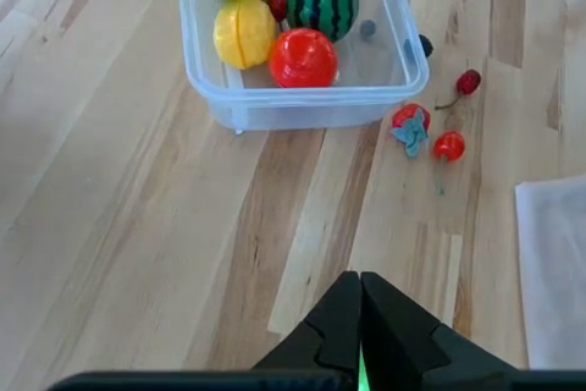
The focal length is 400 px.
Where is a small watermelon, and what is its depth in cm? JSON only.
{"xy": [336, 18], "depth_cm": 32.0}
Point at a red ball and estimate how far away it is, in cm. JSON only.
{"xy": [304, 56], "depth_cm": 30.2}
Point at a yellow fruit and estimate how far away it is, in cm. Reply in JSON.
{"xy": [244, 26], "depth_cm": 30.4}
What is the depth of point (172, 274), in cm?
26.0
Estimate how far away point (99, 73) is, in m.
0.299
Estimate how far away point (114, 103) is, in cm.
29.3
